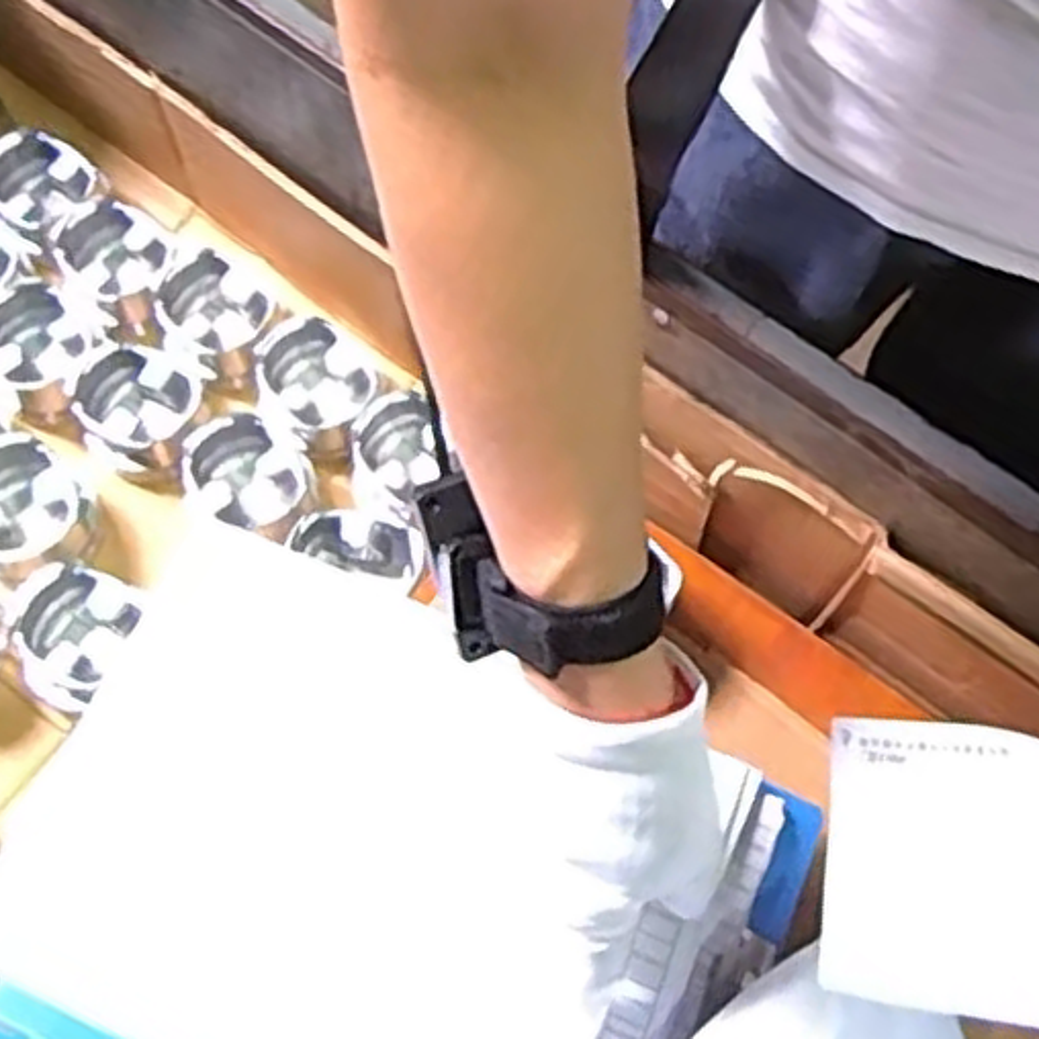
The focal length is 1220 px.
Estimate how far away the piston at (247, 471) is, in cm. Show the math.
Edge pixels: (180, 473), (313, 474)
True span ≈ 8.0 cm
Span in the image = √((313 − 180)² + (474 − 473)²) = 133 px
Distance from the camera = focal length × true span ÷ span in the image = 1220 × 8.0 ÷ 133 = 73.4 cm
